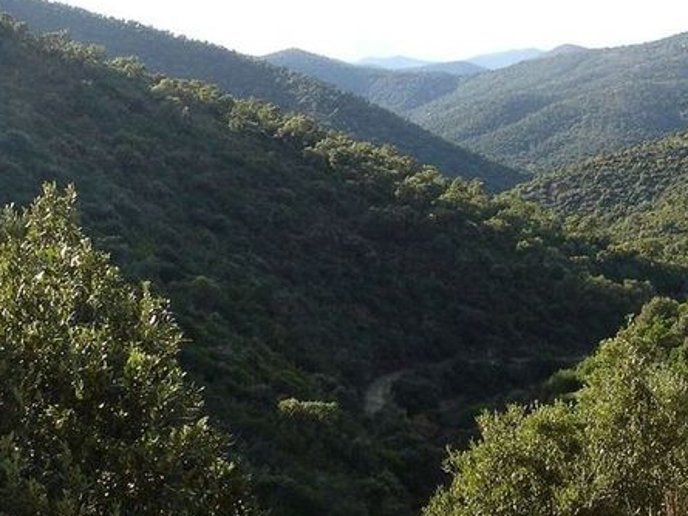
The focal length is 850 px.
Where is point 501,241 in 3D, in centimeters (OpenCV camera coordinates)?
(1088, -109, 5835)

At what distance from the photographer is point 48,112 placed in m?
51.5

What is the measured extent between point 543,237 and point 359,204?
1412 cm

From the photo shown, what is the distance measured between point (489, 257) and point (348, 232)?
943 centimetres

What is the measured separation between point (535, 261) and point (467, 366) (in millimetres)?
11534

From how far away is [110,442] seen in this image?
5598 millimetres

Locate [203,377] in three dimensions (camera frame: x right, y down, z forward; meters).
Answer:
(-5.68, 4.88, 34.80)

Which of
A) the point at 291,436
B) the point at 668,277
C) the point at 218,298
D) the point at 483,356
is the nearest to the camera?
the point at 291,436

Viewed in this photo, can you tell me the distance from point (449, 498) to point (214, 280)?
104ft

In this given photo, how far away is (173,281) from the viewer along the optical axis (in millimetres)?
40749

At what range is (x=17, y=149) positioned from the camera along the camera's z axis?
44.1m

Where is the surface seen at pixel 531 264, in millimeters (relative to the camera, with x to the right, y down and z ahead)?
(12515, 483, 56465)

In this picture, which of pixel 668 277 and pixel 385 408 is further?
pixel 668 277

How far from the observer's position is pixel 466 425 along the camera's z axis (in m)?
44.0

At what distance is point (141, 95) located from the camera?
6034 centimetres

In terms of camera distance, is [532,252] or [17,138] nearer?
[17,138]

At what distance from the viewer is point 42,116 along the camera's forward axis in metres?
50.2

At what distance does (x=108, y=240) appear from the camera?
39.2 metres

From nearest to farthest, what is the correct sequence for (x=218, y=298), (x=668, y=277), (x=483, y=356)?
(x=218, y=298) < (x=483, y=356) < (x=668, y=277)

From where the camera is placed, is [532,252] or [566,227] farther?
[566,227]

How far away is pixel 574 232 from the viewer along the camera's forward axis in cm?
6610

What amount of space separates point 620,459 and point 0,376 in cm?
869

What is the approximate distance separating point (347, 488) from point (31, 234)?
29.1 meters
